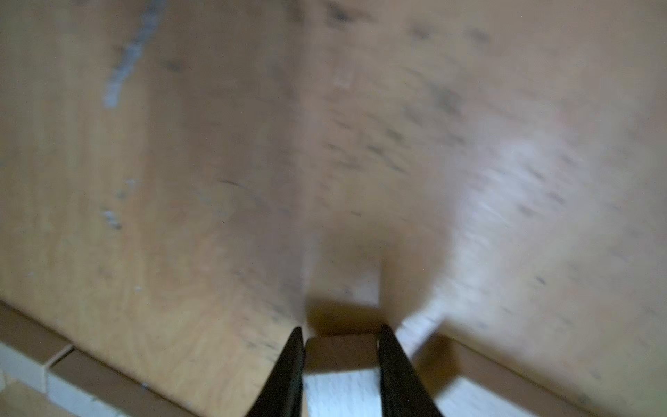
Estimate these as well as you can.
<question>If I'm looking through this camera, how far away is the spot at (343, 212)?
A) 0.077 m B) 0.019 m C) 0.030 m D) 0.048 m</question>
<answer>A</answer>
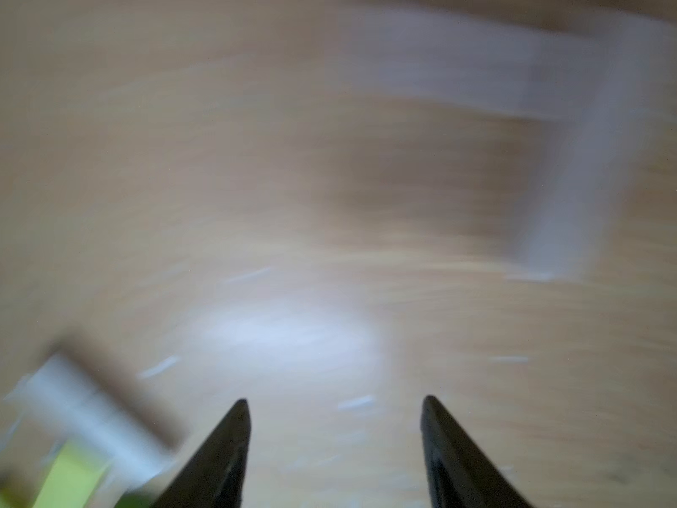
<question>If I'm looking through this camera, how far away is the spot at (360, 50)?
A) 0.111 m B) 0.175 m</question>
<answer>A</answer>
